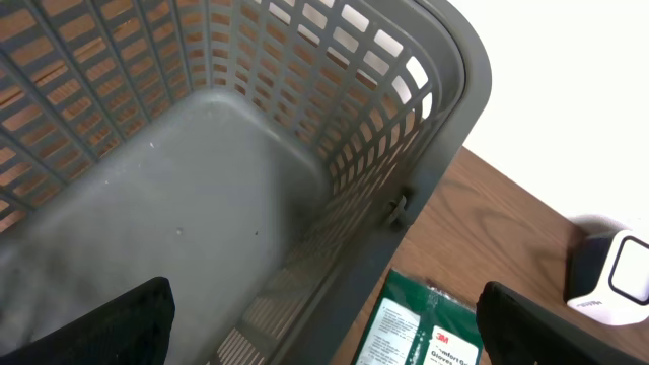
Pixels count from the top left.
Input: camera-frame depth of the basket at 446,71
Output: The camera is 9.4 inches from the basket at 446,71.
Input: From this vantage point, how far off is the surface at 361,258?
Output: About 6.3 inches from the camera.
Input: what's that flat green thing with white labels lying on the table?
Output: it's a pack of 3m gloves, going by the label.
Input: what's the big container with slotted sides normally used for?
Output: holding and carrying things
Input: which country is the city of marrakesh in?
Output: marrakesh is in morocco.
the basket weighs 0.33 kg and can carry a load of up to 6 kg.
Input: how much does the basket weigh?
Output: 0.33 kg
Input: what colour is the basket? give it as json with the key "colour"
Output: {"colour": "grey"}
